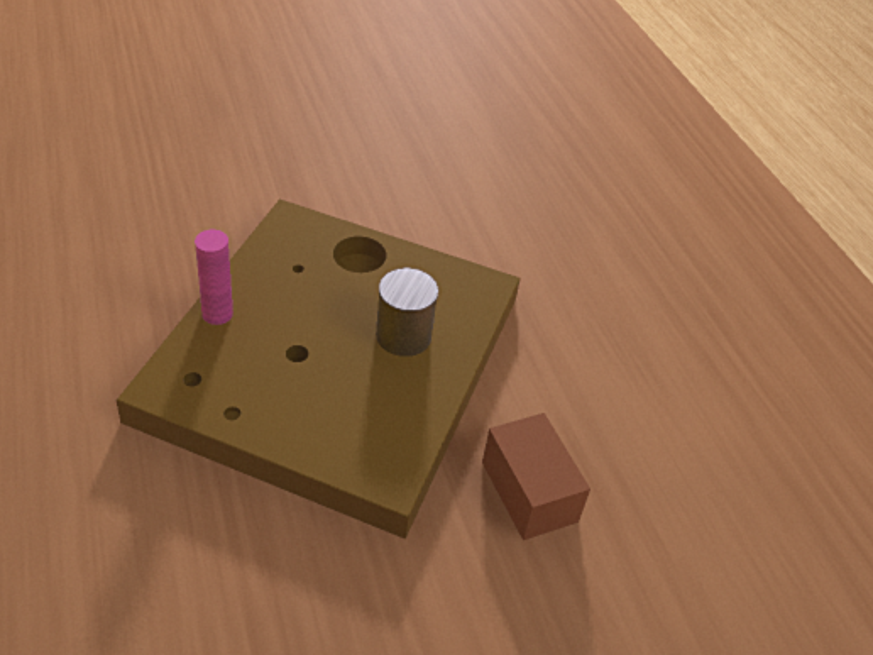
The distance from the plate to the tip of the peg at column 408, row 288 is 0.034 metres.
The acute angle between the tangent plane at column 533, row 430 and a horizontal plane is 0°.
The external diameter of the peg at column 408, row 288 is 0.029 metres.
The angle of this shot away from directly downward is 43°.
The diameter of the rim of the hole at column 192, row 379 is 0.009 metres.
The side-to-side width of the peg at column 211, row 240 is 0.016 metres.
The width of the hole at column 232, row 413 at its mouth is 0.008 metres.
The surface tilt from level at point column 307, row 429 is 0°.
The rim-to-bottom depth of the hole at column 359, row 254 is 0.014 metres.
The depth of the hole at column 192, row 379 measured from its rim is 0.007 metres.
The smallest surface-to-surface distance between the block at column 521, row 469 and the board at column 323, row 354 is 0.018 metres.
